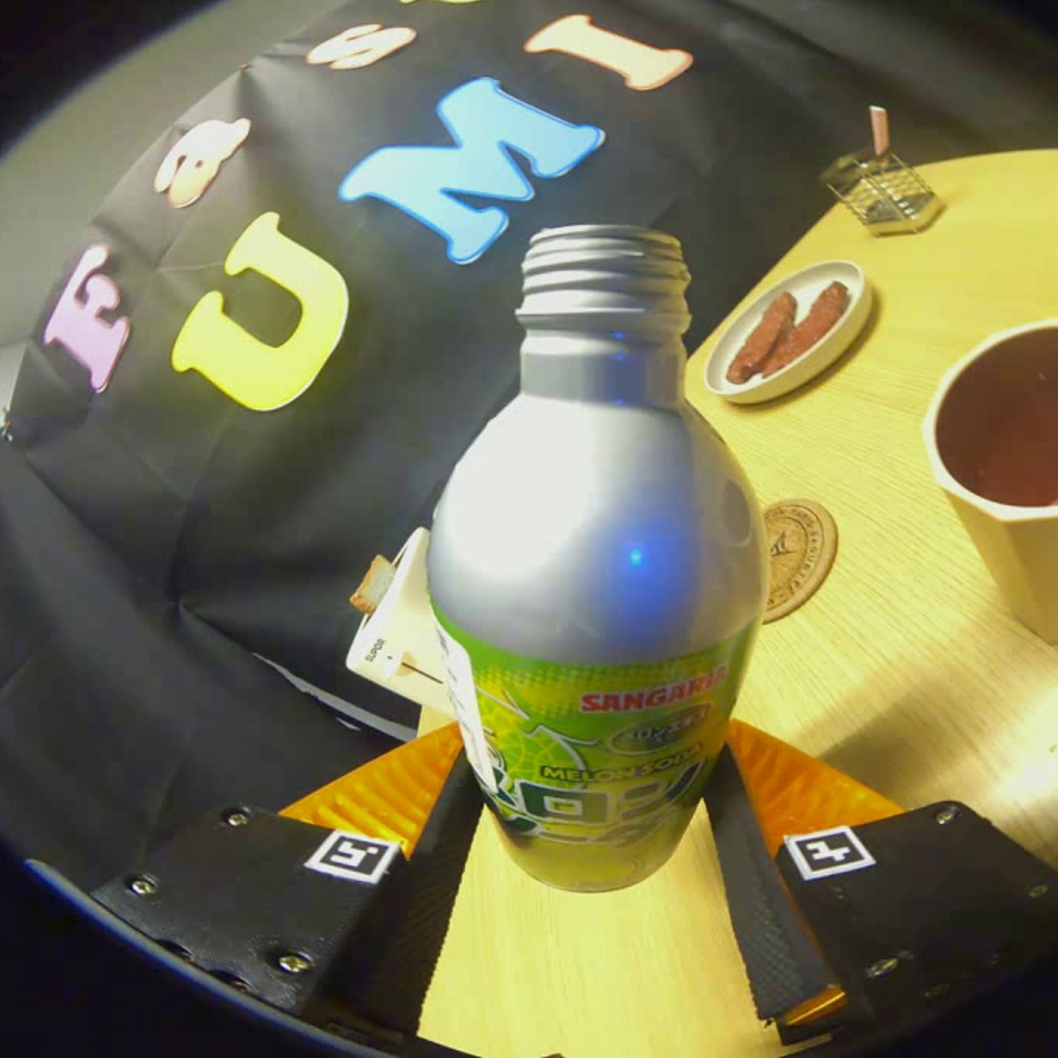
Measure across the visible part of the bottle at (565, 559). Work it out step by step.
Actual size ≈ 5.9 cm
Opposite edges: (425, 559), (766, 559)
Size in pixels = 766 - 425 = 341 px
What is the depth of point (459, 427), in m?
0.699
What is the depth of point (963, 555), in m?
0.208
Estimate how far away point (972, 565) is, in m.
0.200
